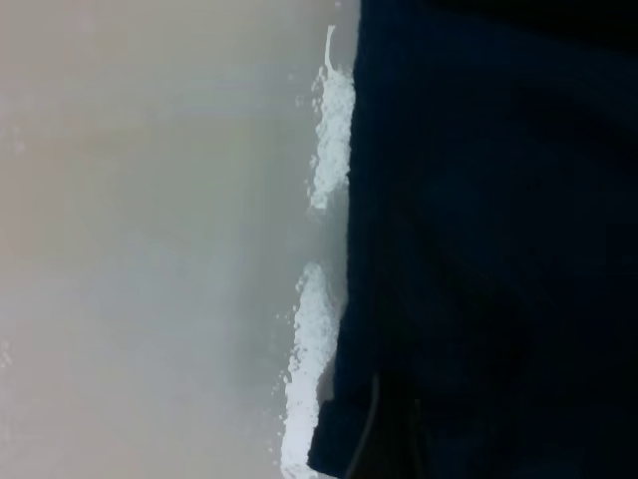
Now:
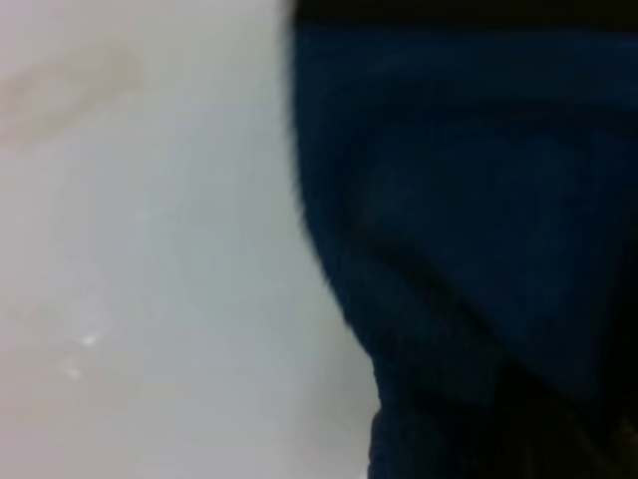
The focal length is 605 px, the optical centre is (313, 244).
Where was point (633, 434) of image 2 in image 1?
on the gripper
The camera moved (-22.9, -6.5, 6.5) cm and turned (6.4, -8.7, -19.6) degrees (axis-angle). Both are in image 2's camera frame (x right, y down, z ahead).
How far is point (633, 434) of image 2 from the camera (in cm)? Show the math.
Match in image 1: it moves with the camera, so can't triangulate
Depth by eye: about 10.7 cm
